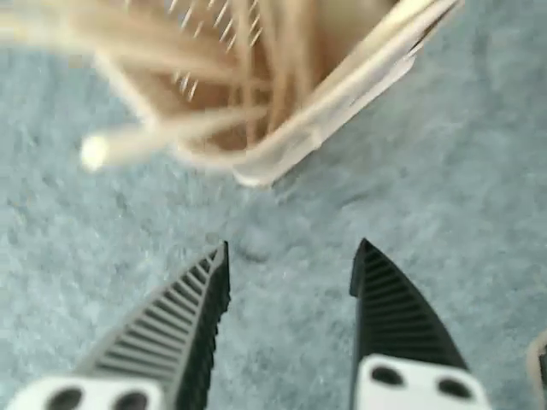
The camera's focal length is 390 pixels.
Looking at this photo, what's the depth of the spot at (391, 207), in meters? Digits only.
0.236
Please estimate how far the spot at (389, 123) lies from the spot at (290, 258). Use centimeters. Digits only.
10.3
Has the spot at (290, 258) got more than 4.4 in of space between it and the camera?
yes
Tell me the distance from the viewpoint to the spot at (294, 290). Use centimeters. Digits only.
24.3
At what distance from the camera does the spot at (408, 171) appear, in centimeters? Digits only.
23.4
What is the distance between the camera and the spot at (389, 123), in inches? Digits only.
9.2
